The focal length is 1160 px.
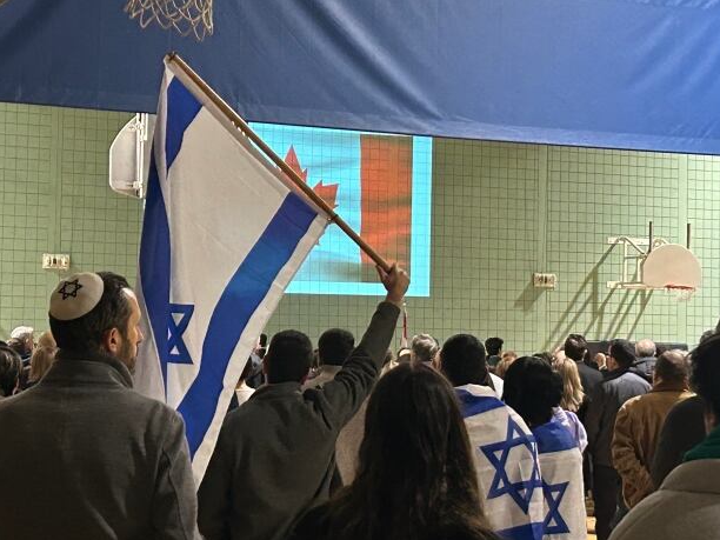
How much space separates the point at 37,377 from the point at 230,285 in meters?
3.20

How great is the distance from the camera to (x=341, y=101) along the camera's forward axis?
23.5 ft

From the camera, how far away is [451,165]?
17622mm

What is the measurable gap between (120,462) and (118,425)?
0.09 metres

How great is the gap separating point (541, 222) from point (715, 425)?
16216 millimetres

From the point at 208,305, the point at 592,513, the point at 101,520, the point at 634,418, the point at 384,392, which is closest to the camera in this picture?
the point at 384,392

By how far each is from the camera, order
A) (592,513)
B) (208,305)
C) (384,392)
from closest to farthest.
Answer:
(384,392) < (208,305) < (592,513)

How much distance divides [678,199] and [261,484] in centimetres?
1606

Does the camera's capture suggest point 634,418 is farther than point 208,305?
Yes

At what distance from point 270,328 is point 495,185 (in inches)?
166

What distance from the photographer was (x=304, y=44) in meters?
7.08

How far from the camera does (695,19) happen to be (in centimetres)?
803

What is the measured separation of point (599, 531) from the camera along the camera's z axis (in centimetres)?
881

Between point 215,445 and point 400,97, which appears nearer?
point 215,445

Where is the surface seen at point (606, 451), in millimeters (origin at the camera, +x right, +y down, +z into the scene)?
(1890, 1390, 9022)

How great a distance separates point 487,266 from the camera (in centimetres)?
1782

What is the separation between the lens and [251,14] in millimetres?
6979

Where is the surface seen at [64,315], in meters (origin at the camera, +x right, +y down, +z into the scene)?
(-0.73, 0.11, 2.84)

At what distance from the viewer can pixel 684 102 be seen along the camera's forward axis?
26.1ft

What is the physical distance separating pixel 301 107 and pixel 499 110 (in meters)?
1.34

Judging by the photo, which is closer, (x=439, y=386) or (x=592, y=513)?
(x=439, y=386)

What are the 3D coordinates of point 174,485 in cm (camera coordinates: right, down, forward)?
(-43, 51, 273)

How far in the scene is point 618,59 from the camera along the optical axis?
7.86 m
